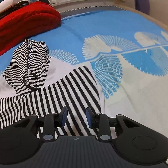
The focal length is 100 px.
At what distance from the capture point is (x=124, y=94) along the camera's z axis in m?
0.25

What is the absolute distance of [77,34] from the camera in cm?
47.1

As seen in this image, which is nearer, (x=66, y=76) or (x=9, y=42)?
(x=66, y=76)

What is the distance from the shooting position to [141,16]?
644 mm

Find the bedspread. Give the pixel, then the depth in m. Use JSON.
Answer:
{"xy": [142, 90], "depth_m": 0.247}

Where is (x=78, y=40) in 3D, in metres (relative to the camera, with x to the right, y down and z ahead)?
(-0.025, -0.213, 0.434)

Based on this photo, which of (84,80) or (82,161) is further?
(84,80)

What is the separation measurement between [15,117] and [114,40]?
0.49 metres

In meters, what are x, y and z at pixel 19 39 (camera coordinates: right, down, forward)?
(-0.454, -0.323, 0.522)

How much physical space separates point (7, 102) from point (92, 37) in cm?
45.8

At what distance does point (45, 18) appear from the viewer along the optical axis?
0.49 meters

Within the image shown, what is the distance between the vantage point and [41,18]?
1.544 ft

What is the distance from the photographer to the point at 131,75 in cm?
28.3

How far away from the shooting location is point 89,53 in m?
0.36

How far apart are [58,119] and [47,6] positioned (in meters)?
0.72

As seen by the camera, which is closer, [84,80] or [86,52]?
[84,80]

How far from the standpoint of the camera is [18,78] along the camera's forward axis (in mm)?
317

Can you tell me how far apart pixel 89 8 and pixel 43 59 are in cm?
95.9
